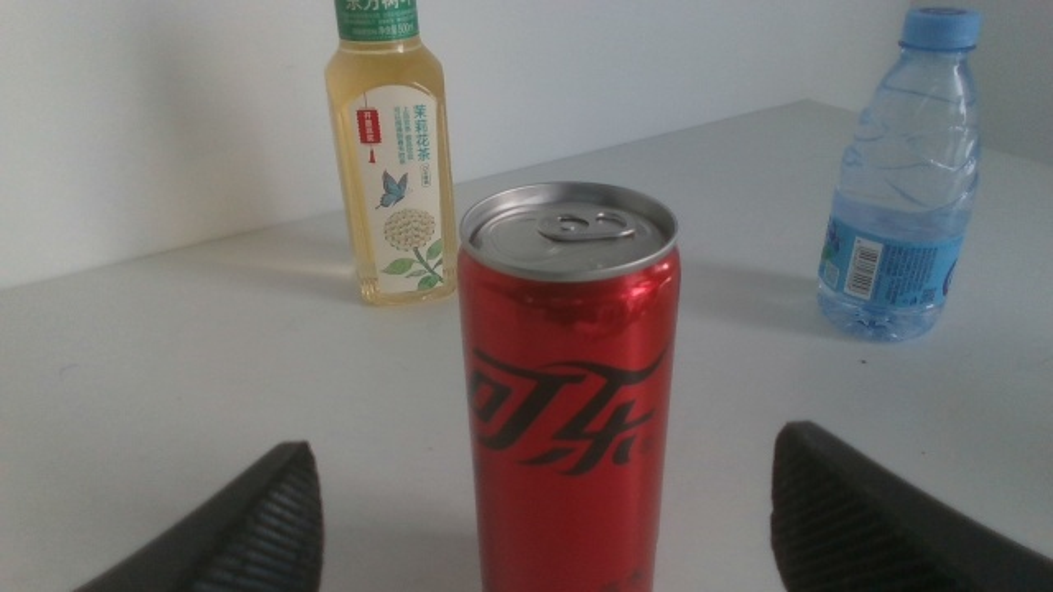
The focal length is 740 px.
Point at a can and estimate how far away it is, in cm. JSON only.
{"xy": [570, 387], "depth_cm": 17.4}
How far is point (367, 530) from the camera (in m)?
0.295
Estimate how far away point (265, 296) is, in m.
0.463
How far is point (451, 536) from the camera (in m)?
0.291
